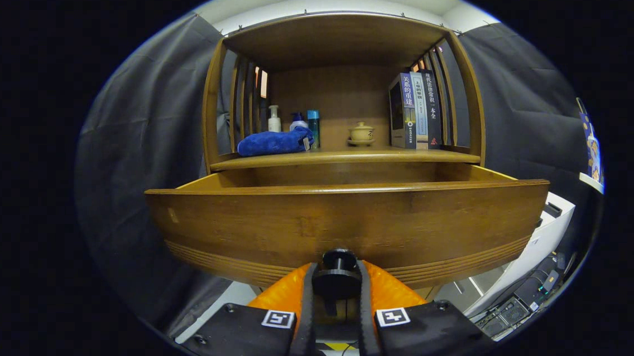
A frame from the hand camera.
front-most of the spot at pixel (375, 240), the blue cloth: The spot at pixel (375, 240)
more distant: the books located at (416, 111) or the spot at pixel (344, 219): The books located at (416, 111)
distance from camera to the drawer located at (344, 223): 13.8 centimetres
